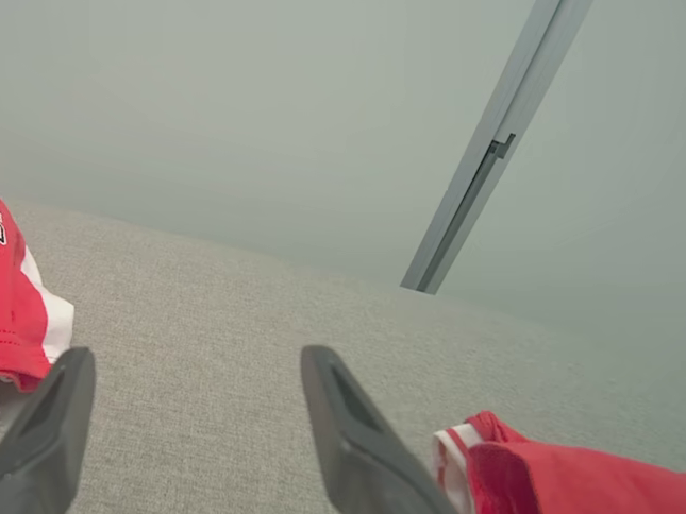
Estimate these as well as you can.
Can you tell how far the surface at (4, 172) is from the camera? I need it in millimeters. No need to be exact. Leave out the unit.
669
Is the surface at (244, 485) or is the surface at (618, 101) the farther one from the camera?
surface at (618, 101)
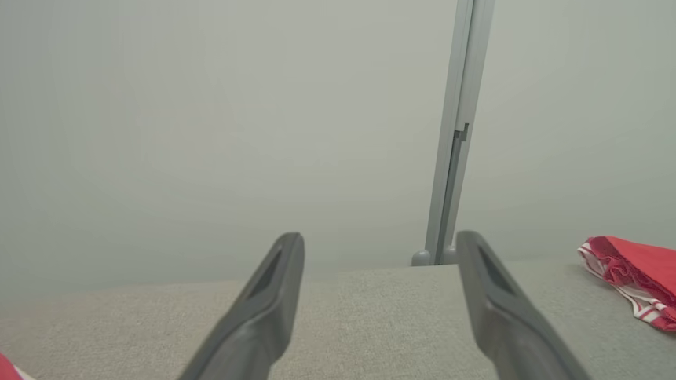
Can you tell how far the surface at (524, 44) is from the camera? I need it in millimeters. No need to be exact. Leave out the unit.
661
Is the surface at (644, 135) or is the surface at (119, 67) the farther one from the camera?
surface at (644, 135)
